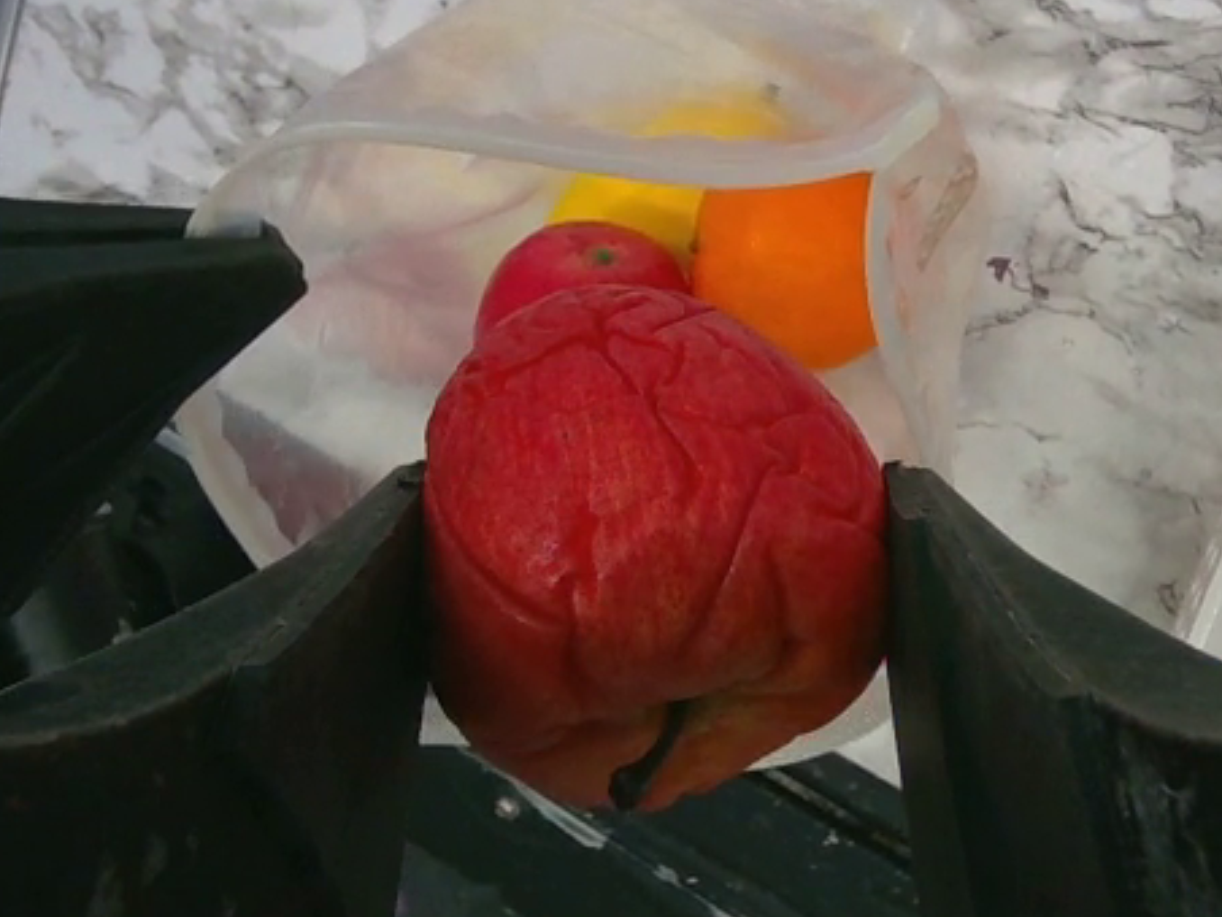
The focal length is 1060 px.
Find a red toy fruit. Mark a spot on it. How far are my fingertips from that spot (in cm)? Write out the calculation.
Where the fingertips would meet: at (683, 493), depth ≈ 14.9 cm
Red toy fruit: at (652, 496), depth ≈ 11.8 cm
Forward = object depth - fingertip depth = 11.8 - 14.9 = -3.1 cm
Right of the fingertips ≈ -0.2 cm
Down from the fingertips ≈ -0.4 cm
Straight-line distance = sqrt(forward^2 + right^2 + down^2) = sqrt((-3.1)^2 + (-0.2)^2 + (-0.4)^2) = 3.1 cm
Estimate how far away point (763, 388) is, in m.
0.133
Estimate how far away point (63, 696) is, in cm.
7.4
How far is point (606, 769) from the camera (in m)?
0.124
